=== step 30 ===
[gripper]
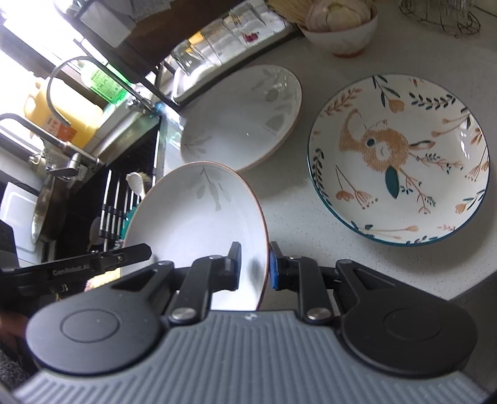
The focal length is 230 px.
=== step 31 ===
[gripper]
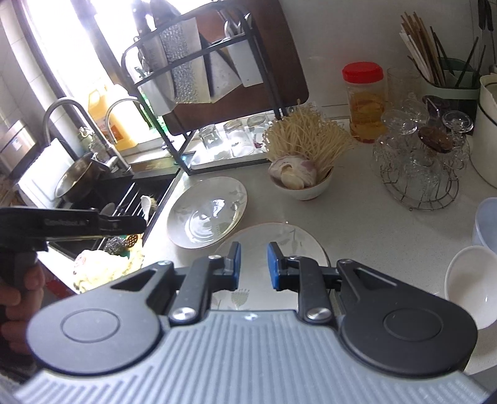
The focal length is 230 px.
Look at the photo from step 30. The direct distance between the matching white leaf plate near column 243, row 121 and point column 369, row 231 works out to 23.1 cm.
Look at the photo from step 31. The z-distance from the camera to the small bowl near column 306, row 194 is 37.3 cm.
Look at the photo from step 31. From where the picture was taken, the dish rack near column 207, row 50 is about 36.4 cm away.
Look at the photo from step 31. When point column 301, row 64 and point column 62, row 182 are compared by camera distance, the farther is point column 62, row 182.
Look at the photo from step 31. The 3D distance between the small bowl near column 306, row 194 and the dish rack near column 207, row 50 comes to 32.1 cm.
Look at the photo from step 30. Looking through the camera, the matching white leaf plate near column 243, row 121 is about 32.0 cm away.
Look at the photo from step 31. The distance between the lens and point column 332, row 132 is 38.1 cm.
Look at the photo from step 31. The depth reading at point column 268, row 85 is 39.7 cm.
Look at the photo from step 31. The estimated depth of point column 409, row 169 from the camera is 29.2 cm.
